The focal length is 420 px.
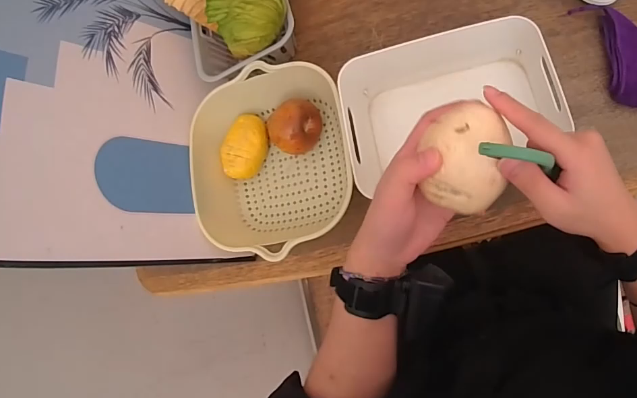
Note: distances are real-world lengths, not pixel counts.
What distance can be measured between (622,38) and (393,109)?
33.3 cm

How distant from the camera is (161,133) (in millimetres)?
529

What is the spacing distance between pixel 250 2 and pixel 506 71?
1.136 ft

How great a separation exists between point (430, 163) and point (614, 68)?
35.7 centimetres

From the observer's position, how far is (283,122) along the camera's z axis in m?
0.52

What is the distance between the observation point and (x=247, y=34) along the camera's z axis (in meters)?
0.48

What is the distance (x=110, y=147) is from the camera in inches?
18.62

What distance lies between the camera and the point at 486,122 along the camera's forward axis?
269mm

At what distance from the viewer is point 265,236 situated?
57.9 cm

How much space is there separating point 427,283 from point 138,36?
49.4 cm

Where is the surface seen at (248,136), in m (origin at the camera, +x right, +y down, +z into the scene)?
(-0.096, -0.081, 0.557)

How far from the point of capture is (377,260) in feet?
1.11

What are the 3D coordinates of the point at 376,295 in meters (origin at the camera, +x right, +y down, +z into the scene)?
(0.047, 0.083, 0.347)

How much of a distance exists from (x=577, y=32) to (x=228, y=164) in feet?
1.72

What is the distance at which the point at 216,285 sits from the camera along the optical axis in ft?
2.05

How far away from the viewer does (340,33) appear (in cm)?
58.6

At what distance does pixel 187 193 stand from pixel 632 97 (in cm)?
59.6

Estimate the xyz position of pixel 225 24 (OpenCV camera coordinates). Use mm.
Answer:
(-125, -209, 479)
